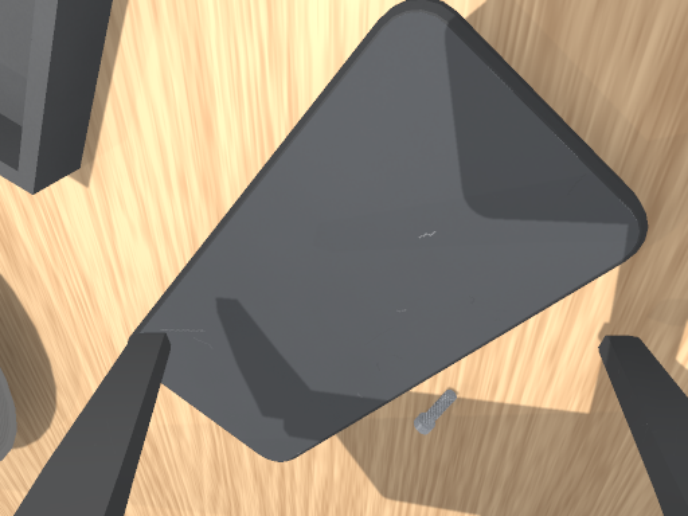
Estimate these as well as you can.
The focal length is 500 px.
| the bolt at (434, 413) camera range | 16 cm |
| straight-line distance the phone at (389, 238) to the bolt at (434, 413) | 7 cm |
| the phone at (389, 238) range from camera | 13 cm |
